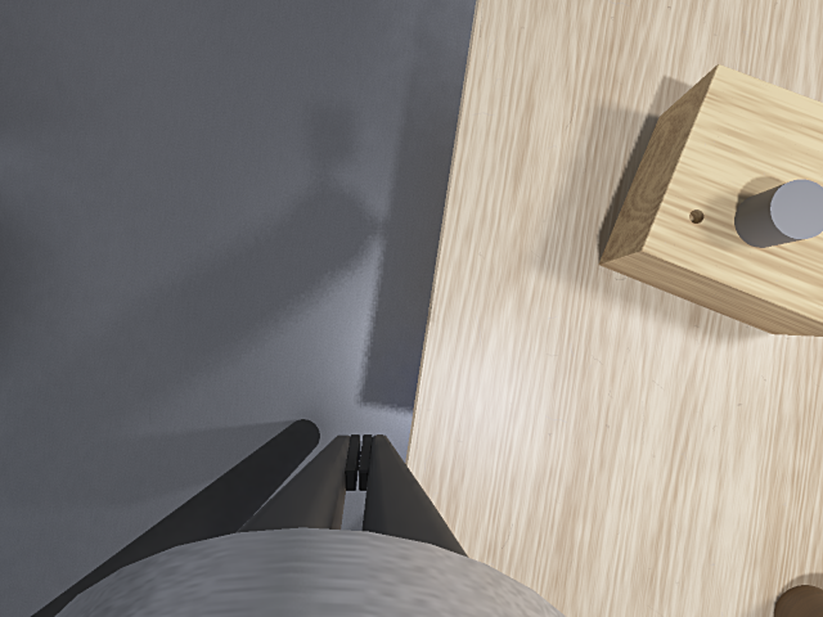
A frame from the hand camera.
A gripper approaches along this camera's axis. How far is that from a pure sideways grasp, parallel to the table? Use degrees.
about 87°

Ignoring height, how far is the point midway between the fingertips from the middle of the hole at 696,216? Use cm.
about 18 cm

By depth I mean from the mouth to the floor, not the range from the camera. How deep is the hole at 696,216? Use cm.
about 1 cm

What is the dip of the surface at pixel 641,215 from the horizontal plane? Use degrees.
about 90°

